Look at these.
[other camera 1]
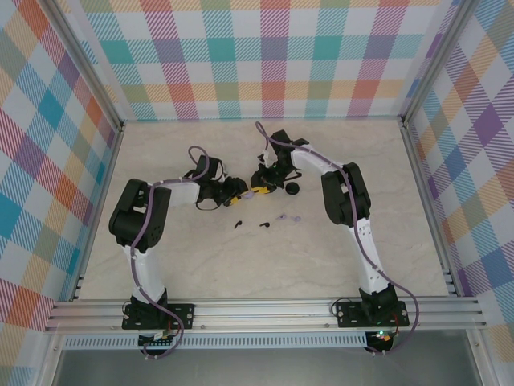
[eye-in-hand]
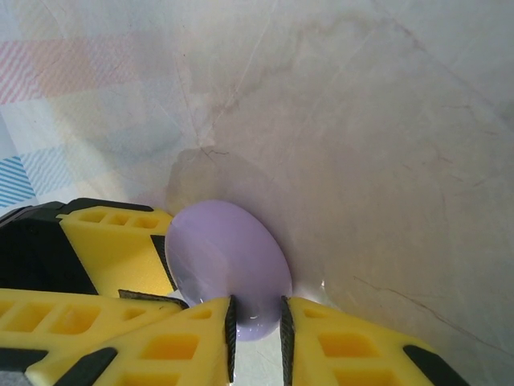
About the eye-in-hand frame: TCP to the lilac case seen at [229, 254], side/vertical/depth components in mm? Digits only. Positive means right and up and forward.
-8, 16, 7
